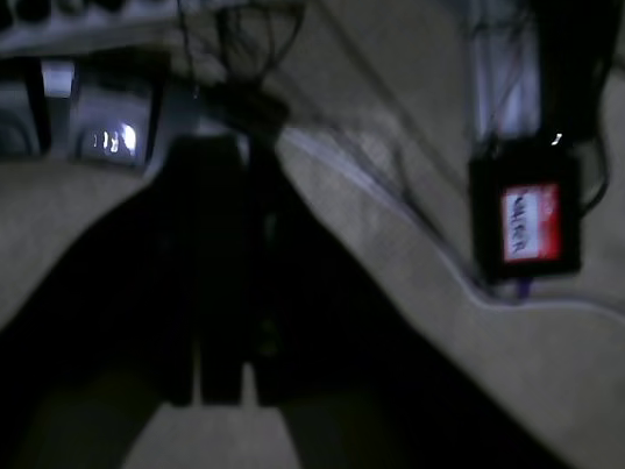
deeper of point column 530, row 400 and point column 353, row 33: point column 530, row 400
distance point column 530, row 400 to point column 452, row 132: 14.2 inches
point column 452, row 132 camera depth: 26.9 inches
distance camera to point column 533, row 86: 24.5 inches
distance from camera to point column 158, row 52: 24.9 inches
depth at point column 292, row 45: 25.0 inches
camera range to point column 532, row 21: 23.5 inches
